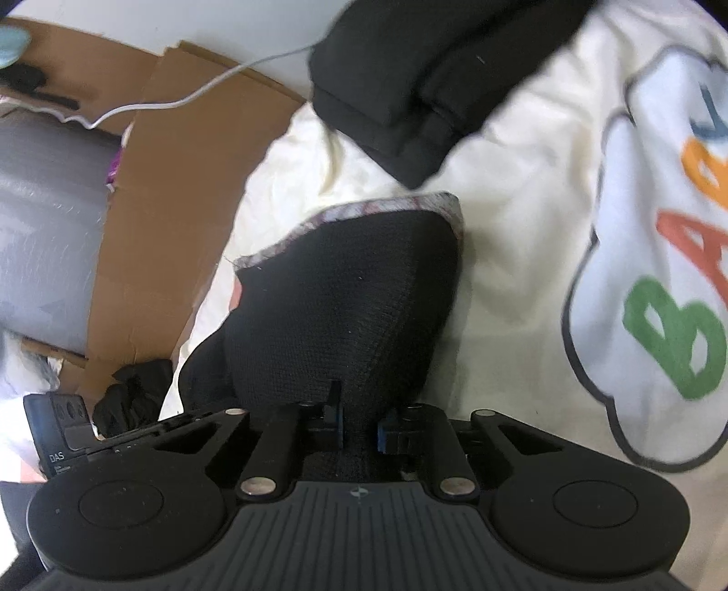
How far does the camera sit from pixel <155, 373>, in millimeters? 680
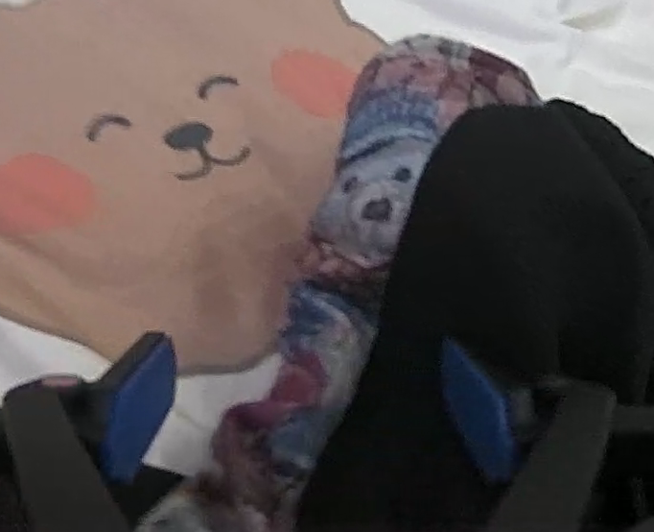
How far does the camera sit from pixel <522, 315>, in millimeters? 141
